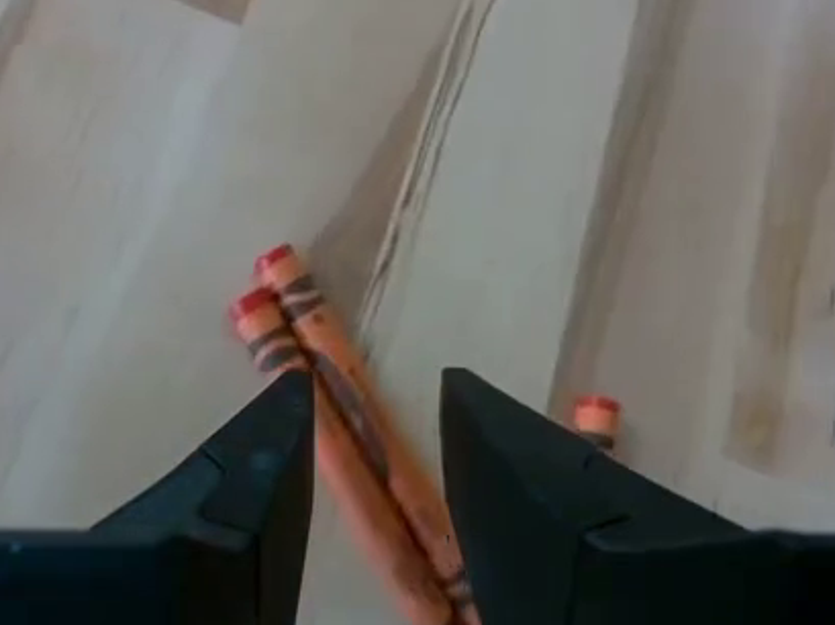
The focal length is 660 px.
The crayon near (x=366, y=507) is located 24 millimeters from the end effector's fingertips.
